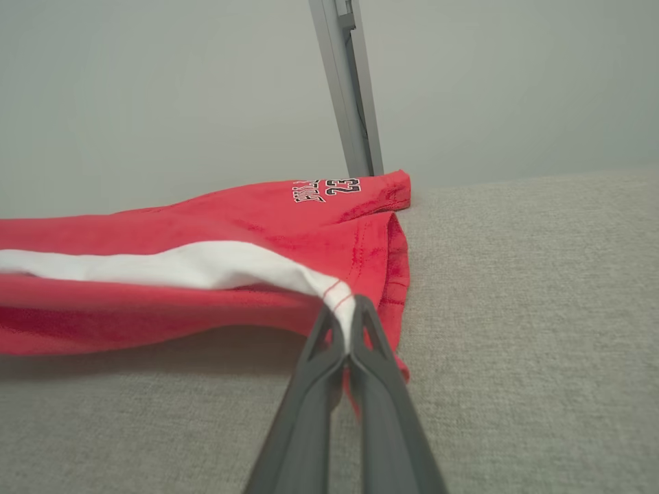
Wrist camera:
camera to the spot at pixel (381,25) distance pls About 49.3 centimetres.
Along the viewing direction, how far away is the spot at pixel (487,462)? About 9.8 centimetres.
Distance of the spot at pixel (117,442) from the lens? About 13.1 centimetres.
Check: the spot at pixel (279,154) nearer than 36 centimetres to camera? No.
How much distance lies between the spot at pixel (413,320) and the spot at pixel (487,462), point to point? About 6.5 centimetres.
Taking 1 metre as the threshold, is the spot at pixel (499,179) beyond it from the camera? No.
